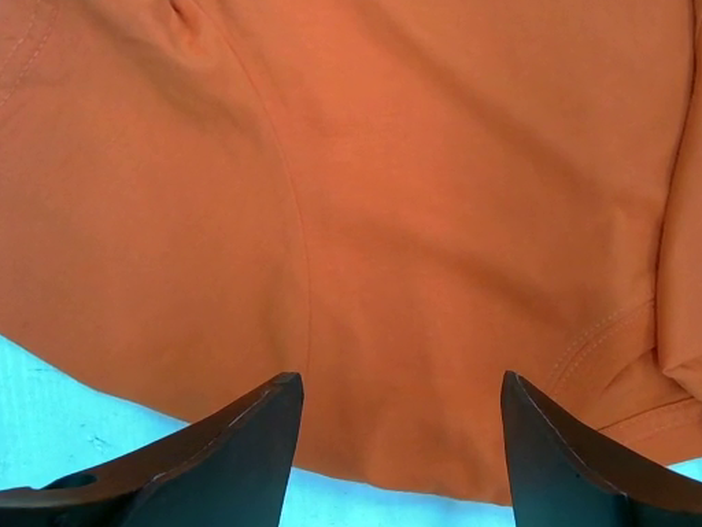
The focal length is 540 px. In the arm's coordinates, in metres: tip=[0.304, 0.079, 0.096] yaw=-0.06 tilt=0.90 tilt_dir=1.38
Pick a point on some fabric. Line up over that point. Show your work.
Fabric: at (402, 196)
Spot straight below the gripper: (378, 366)
Offset right in the picture ≈ 0.010 m
Offset up in the picture ≈ 0.073 m
Picture right, in the arm's axes = (cos(yaw), sin(yaw)) = (cos(-0.06), sin(-0.06)) = (0.998, -0.060)
Picture up, in the arm's axes = (-sin(yaw), cos(yaw)) = (0.060, 0.998)
Move = offset right · picture right + offset up · picture up = 0.010 · (0.998, -0.060) + 0.073 · (0.060, 0.998) = (0.014, 0.072) m
Goal = tip + move = (0.304, 0.079) + (0.014, 0.072) = (0.318, 0.151) m
Distance to move = √(0.014² + 0.072²) = 0.073 m
Lined up before the move (within 0.02 m)? 0.073 ≥ 0.02, so no
